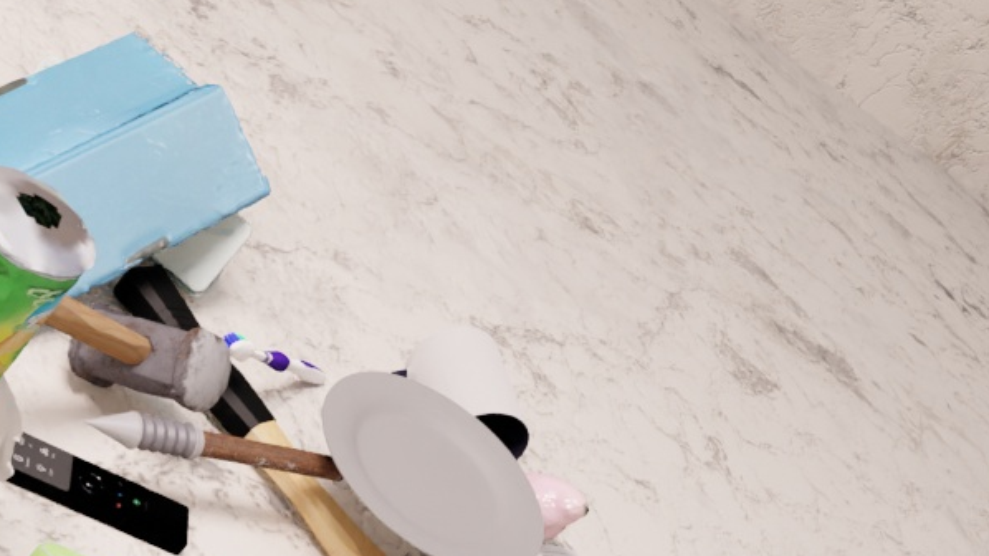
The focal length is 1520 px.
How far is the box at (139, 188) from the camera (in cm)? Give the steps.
Endpoints: (82, 281), (269, 185)
Actual size ~ 15.9 cm
Apparent size = sqrt((269 - 82)**2 + (281 - 185)**2) = 210 px
Depth = focal length * actual size / apparent size = 1520 * 15.9 / 210 = 115.1 cm
